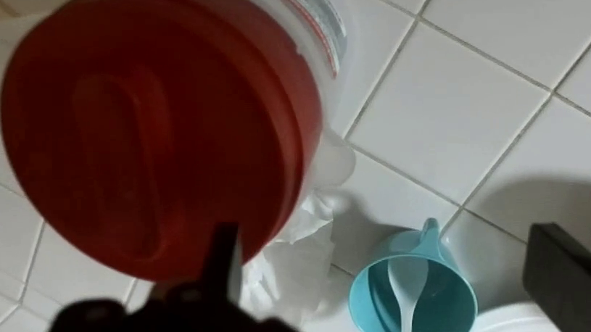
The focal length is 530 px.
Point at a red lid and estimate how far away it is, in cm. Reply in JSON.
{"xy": [159, 98], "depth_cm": 17.7}
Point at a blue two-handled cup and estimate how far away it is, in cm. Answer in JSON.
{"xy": [447, 305], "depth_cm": 44.8}
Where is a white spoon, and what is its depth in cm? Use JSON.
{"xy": [408, 269], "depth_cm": 44.9}
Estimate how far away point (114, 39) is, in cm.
17.4
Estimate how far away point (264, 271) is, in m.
0.48
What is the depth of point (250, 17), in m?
0.20
